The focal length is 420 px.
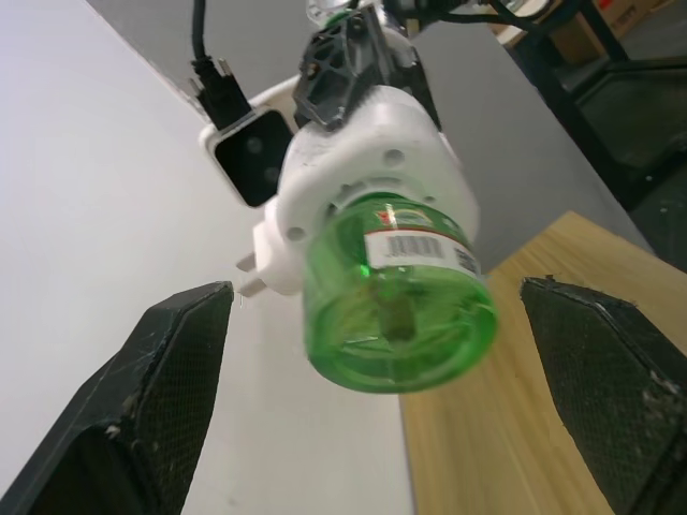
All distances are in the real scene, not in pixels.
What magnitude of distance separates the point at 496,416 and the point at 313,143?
353 mm

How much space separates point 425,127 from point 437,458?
1.215ft

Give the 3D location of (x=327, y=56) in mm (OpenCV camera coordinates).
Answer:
(-3, -67, 143)

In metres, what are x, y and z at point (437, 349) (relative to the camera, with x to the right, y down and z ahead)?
(0.025, 0.023, 0.106)

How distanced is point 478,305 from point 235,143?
0.509 ft

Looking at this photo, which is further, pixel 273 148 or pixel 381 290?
pixel 273 148

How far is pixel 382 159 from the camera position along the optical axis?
114mm

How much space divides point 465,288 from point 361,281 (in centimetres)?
2.4

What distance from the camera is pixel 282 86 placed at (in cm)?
21.6

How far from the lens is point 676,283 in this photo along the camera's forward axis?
34.7 centimetres

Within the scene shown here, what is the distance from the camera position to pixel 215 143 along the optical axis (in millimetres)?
208

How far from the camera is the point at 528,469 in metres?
0.323

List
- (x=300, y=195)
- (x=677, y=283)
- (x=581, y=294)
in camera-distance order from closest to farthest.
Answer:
(x=581, y=294)
(x=300, y=195)
(x=677, y=283)

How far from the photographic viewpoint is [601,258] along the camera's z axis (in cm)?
43.2

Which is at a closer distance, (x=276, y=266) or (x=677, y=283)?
(x=276, y=266)

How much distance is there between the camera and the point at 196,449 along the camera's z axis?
0.257ft

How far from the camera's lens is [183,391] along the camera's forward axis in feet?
0.237

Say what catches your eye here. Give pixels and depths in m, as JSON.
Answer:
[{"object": "bottle", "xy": [402, 291], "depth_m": 0.091}]
